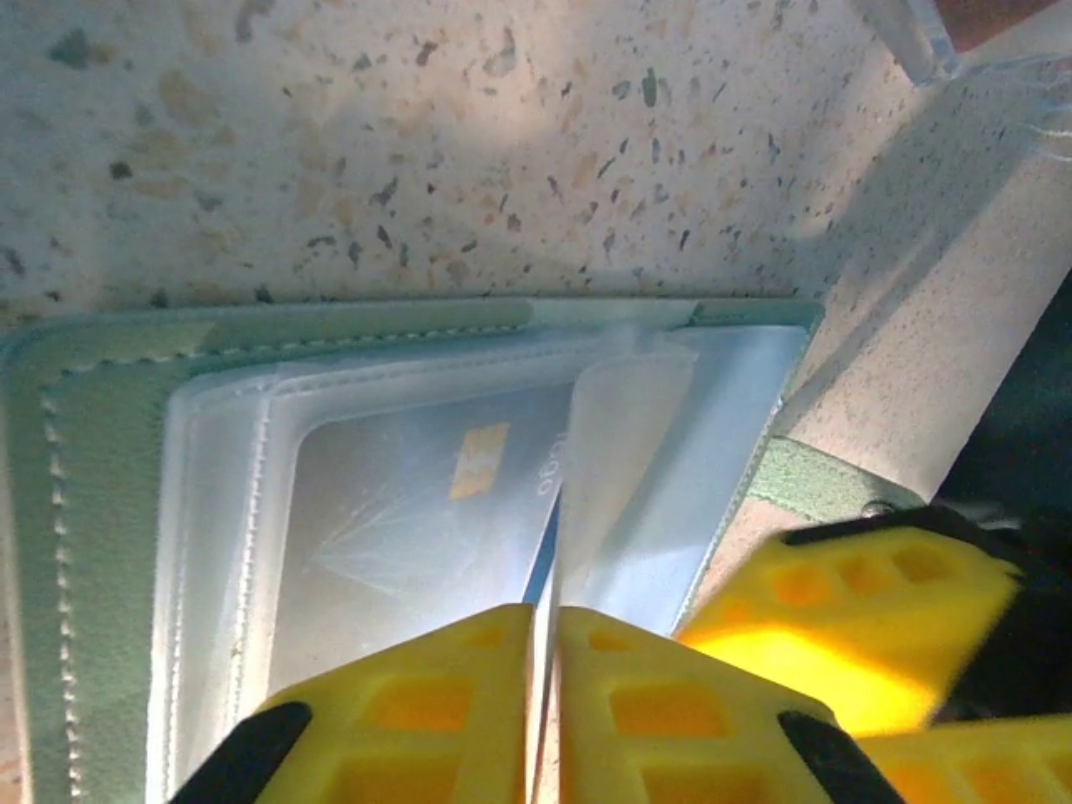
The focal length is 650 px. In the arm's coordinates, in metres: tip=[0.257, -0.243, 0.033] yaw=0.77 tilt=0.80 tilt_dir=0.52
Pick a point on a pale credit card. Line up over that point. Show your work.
Pale credit card: pixel (402, 520)
Spot straight below the gripper: (475, 577)
Gap right in the picture: about -0.010 m
Gap up in the picture: about 0.020 m
Picture right, in the arm's axes = (cos(yaw), sin(yaw)) = (cos(0.77), sin(0.77)) = (0.718, 0.696)
Picture up, in the arm's axes = (-sin(yaw), cos(yaw)) = (-0.696, 0.718)
Move = gap right * picture right + gap up * picture up = -0.010 * (0.718, 0.696) + 0.020 * (-0.696, 0.718) = (-0.021, 0.007) m
Target = tip + move = (0.257, -0.243) + (-0.021, 0.007) = (0.236, -0.236) m
Distance to move = sqrt((-0.021)^2 + 0.007^2) = 0.022 m
Lined up already (within 0.02 m)? 0.022 >= 0.02, so no
